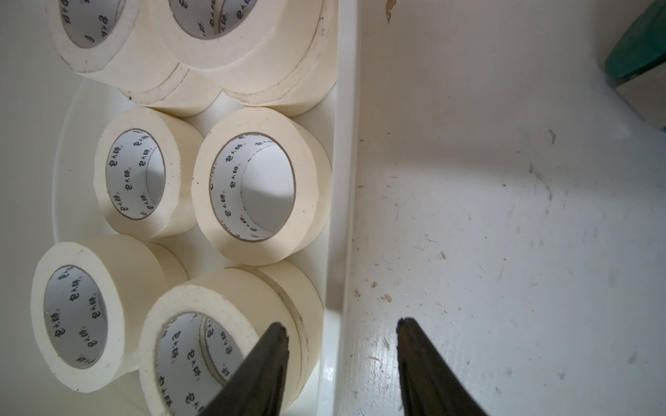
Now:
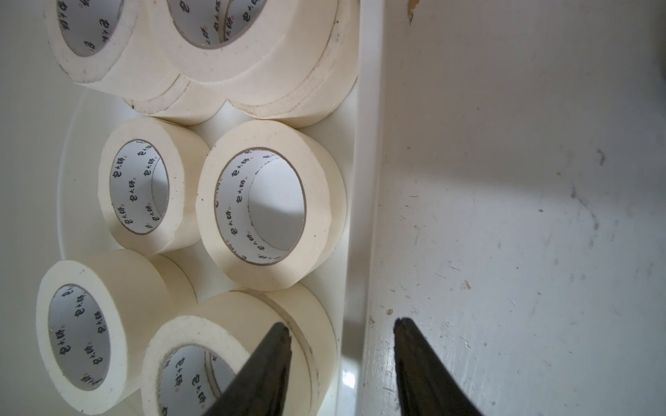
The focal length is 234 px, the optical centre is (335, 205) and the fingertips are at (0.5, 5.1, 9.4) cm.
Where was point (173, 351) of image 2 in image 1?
[171, 320]
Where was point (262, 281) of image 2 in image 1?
[254, 256]
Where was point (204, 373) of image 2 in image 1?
[199, 348]
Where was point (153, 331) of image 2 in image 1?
[150, 304]
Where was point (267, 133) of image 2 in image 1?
[259, 119]
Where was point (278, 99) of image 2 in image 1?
[270, 87]
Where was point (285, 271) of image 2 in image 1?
[276, 246]
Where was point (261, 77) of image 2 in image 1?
[254, 65]
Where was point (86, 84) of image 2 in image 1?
[87, 74]
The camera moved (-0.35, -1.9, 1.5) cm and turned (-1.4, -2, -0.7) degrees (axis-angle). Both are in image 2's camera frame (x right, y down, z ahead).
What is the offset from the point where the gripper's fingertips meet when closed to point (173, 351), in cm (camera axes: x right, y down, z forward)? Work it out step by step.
In image 1: (171, 320)
Lens distortion: small
With the camera's turn undone = (171, 320) rotated by (1.4, 2, 0.7) degrees = (183, 309)
Disparity in y = 309 - 351 = -42 px
Pixels from centre = 309 - 205 = 104 px
Depth = (focal length × move down - pixels from centre × move ahead) / disparity = (234 × (-1.9) - 104 × 1.5) / (-42) = (-444.6 - 156) / (-42) = -600.6 / (-42) = 14.3 cm
Right of the camera ≈ -9.9 cm
Down from the camera ≈ 8.4 cm
Offset = (right, down, depth) - fingertips = (-9.9, 8.4, 14.3) - (0.5, 5.1, 9.4) = (-10.4, 3.3, 4.9) cm
Would closing now pinch that exact spot? no
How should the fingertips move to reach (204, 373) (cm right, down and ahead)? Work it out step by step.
In image 1: (199, 348)
Lens distortion: small
With the camera's turn undone = (199, 348) rotated by (1.4, 2, 0.7) degrees = (210, 336)
Disparity in y = 336 - 373 = -37 px
Pixels from centre = 336 - 205 = 131 px
Depth = (focal length × move down - pixels from centre × move ahead) / disparity = (234 × (-1.9) - 131 × 1.5) / (-37) = (-444.6 - 196.5) / (-37) = -641.1 / (-37) = 17.3 cm
Right of the camera ≈ -9.7 cm
Down from the camera ≈ 11.6 cm
Offset = (right, down, depth) - fingertips = (-9.7, 11.6, 17.3) - (0.5, 5.1, 9.4) = (-10.2, 6.5, 7.9) cm
Would closing now pinch that exact spot? no
